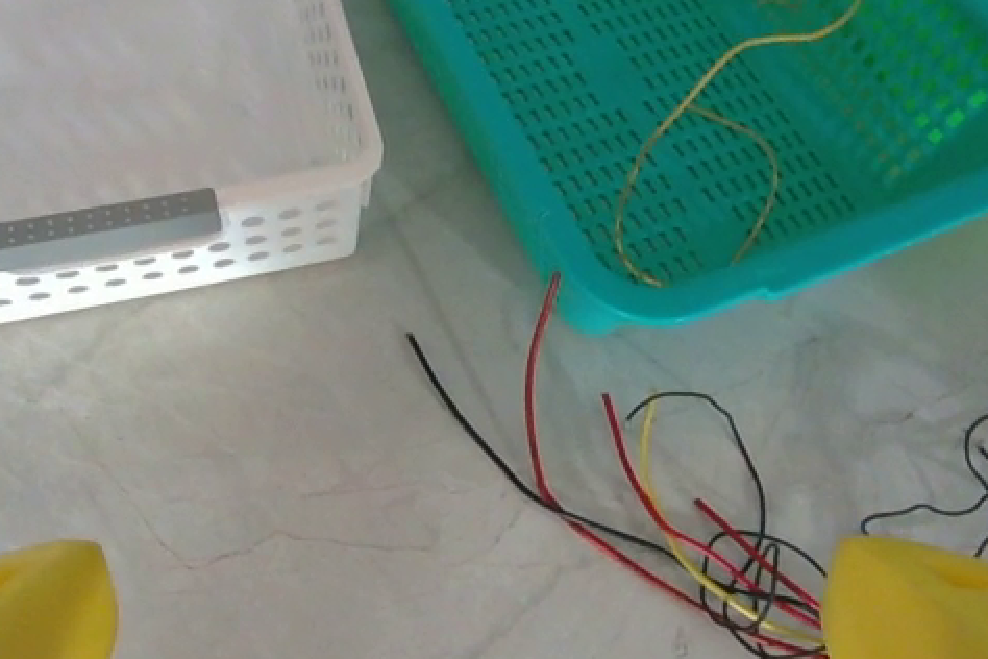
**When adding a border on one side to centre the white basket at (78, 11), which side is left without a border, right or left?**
right

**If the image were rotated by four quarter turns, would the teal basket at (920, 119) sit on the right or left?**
right

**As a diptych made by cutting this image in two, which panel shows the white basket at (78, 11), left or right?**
left

